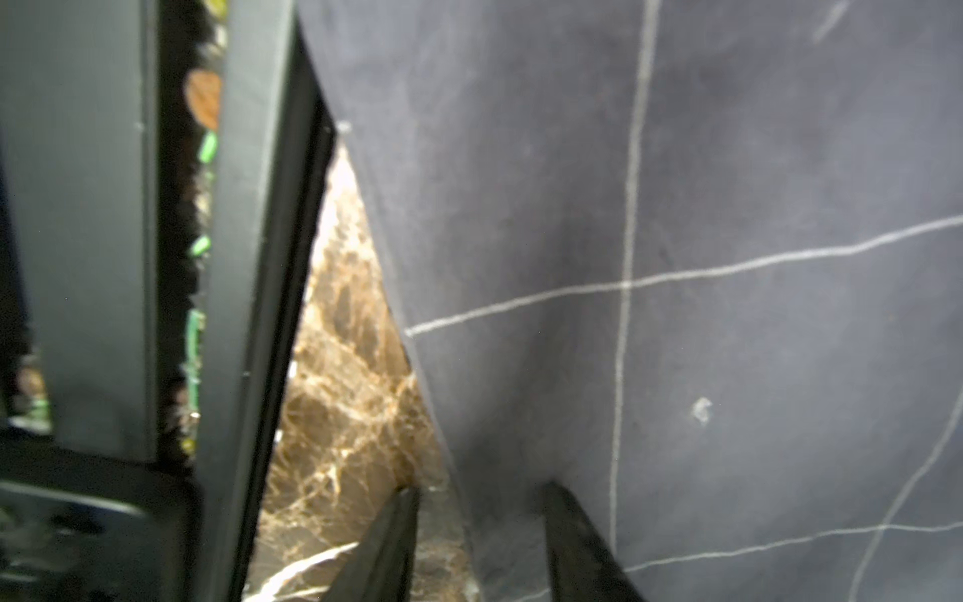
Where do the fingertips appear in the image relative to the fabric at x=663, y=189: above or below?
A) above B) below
B)
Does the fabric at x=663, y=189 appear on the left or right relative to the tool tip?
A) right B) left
A)
